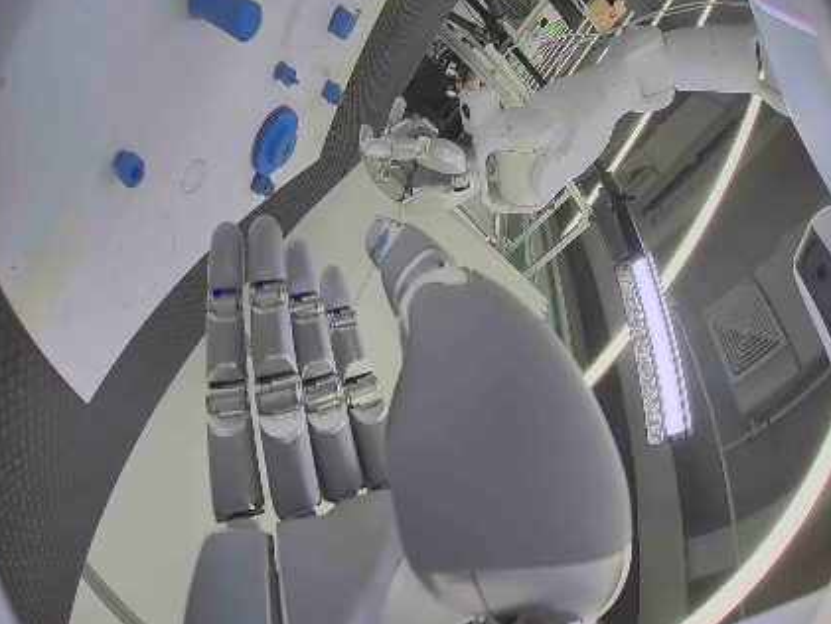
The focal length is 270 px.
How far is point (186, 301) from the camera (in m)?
0.236
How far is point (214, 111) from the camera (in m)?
0.135
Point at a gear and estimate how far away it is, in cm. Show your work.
Pixel: (277, 135)
Edge pixels: (259, 174), (291, 111)
Size in the image = sqrt((291 - 259)^2 + (174 - 111)^2) = 71 px
Actual size ≈ 6.1 cm
Depth = focal length * actual size / size in the image = 270 * 6.1 / 71 = 23.2 cm
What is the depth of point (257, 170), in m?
0.224
